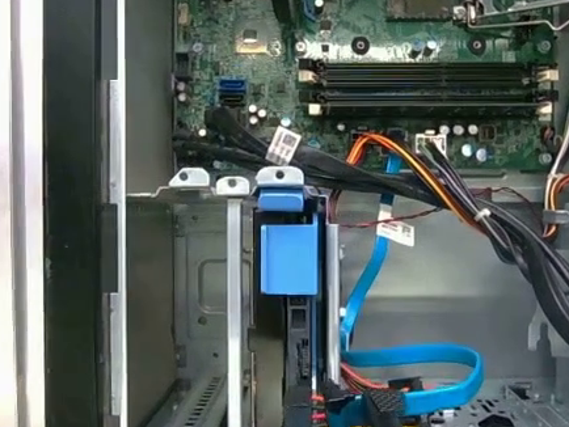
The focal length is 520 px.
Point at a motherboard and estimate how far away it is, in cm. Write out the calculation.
Pixel: (324, 22)
Opposite edges: (177, 32), (555, 32)
Apparent size = 555 − 177 = 378 px
True size ≈ 24.3 cm
Depth = focal length × true size ÷ apparent size = 520 × 24.3 ÷ 378 = 33.4 cm
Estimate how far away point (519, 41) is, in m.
0.332
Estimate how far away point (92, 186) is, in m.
0.179
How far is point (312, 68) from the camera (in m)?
0.319
